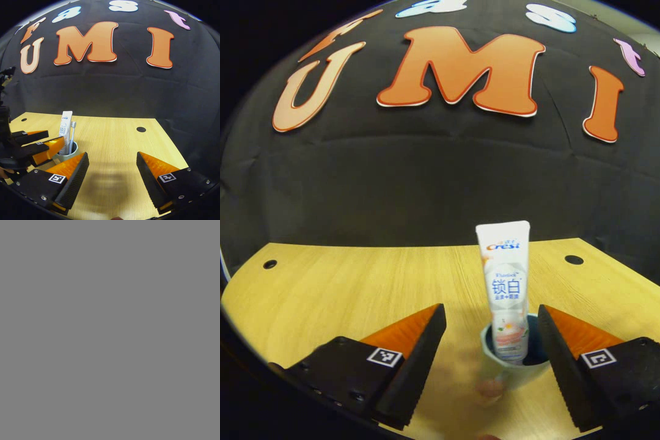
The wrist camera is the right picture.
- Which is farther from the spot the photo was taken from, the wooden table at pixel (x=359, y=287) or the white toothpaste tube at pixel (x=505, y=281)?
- The wooden table
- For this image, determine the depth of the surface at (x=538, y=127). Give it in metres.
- 0.432 m
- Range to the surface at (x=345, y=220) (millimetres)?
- 528 mm
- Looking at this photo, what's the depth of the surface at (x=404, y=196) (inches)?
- 20.4 in
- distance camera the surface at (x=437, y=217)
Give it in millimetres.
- 557 mm
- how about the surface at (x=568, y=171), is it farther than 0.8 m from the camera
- Nope
